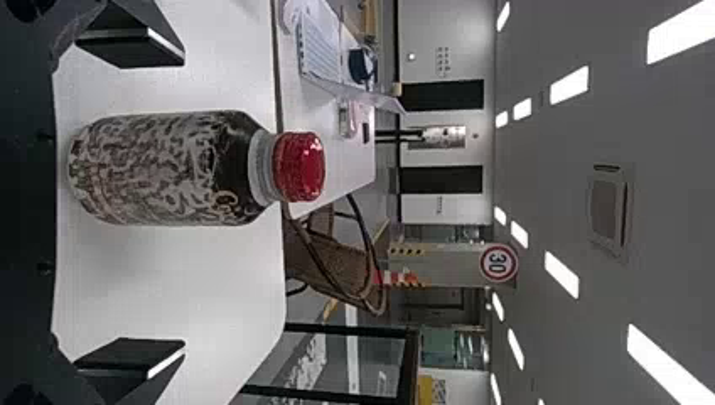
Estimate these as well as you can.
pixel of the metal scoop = No metal scoop in this image
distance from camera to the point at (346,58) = 129 cm
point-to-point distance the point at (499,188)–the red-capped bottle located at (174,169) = 773 cm
